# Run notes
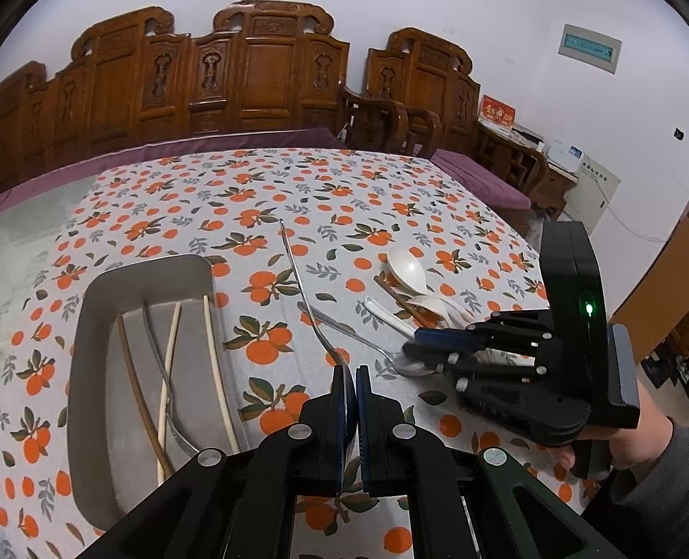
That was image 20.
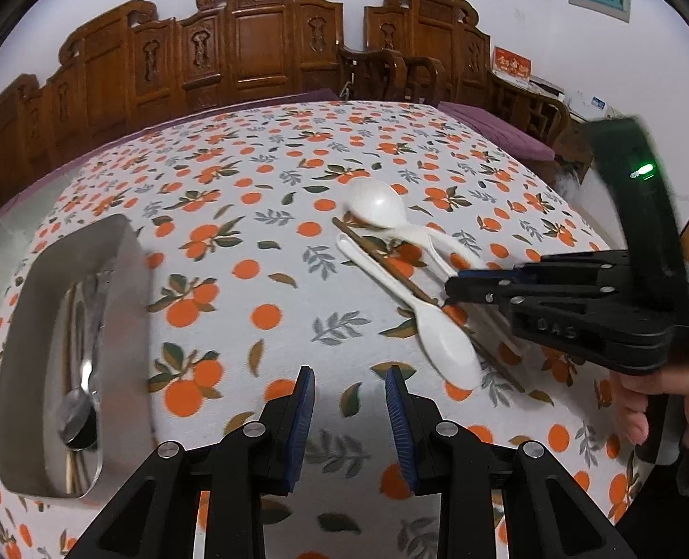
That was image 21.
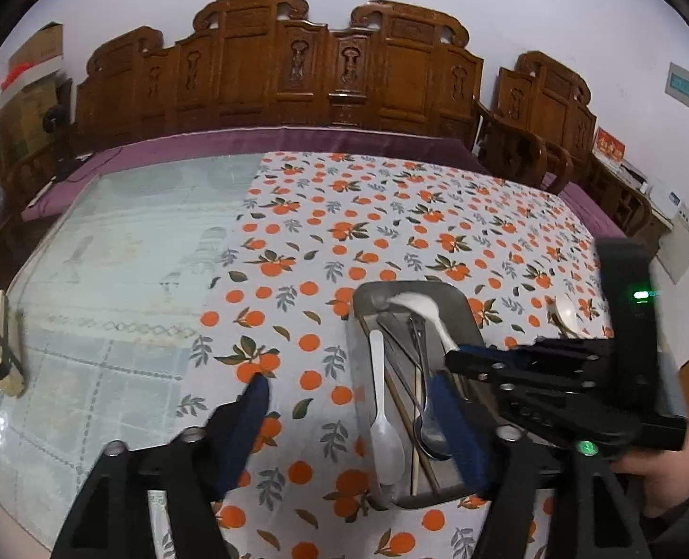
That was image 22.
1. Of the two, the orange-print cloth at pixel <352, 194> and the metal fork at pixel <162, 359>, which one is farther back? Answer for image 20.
The orange-print cloth.
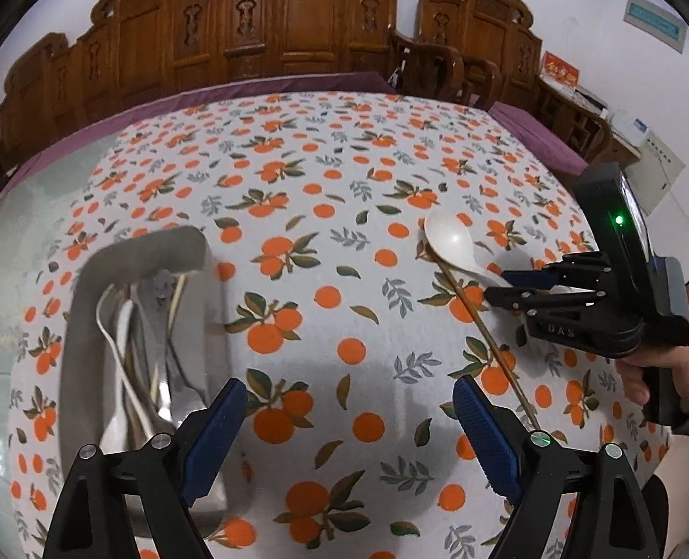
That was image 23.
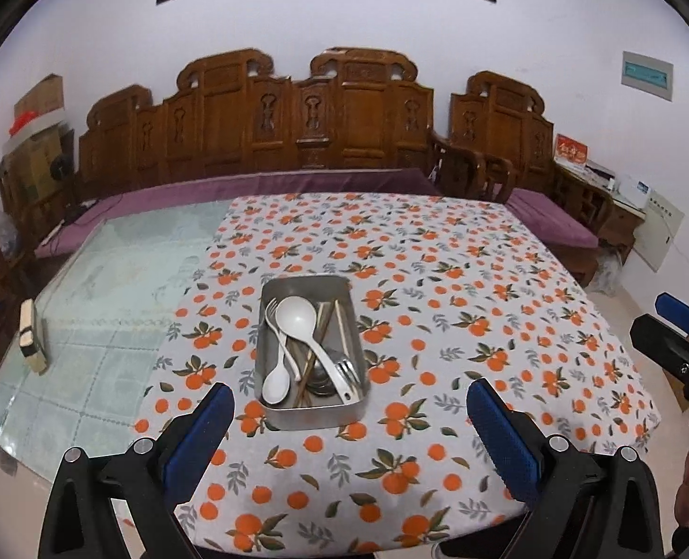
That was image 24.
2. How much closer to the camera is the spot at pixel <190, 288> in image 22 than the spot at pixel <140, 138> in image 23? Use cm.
6.4 cm.
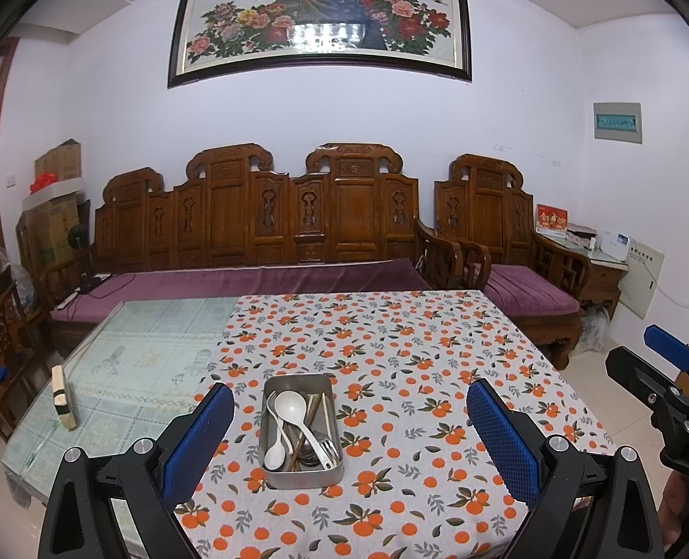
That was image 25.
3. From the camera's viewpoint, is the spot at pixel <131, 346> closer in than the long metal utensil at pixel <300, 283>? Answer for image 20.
Yep.
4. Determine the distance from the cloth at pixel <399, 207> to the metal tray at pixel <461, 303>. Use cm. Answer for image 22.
25.3 cm.
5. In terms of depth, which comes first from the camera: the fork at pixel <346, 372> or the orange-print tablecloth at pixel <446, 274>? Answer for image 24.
The fork.
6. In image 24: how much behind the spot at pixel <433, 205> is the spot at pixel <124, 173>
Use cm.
47.1 cm.
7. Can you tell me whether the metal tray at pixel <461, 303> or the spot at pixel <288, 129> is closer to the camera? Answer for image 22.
The metal tray at pixel <461, 303>.
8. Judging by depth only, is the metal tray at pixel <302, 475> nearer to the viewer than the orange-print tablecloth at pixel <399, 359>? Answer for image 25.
Yep.
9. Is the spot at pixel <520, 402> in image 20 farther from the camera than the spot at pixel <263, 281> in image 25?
Nope.
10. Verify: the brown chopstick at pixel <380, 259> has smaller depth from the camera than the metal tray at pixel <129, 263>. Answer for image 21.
Nope.
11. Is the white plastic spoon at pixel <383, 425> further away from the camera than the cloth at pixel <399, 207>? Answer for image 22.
Nope.
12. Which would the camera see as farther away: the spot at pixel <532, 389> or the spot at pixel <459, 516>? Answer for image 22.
The spot at pixel <459, 516>.
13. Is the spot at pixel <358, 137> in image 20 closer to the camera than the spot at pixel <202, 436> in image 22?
Nope.
